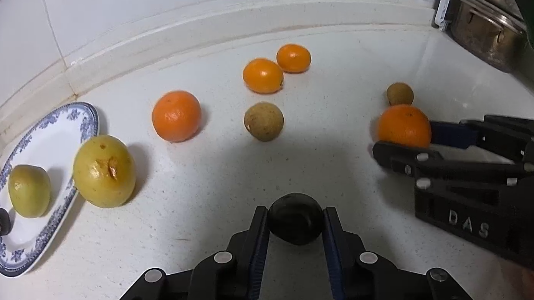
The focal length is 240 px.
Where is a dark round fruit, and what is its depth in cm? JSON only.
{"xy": [294, 218], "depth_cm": 10.7}
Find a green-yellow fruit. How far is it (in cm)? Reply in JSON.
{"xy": [104, 169], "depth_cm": 10.4}
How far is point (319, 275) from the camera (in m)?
0.114
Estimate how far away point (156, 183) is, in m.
0.145
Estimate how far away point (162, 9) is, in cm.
22.5
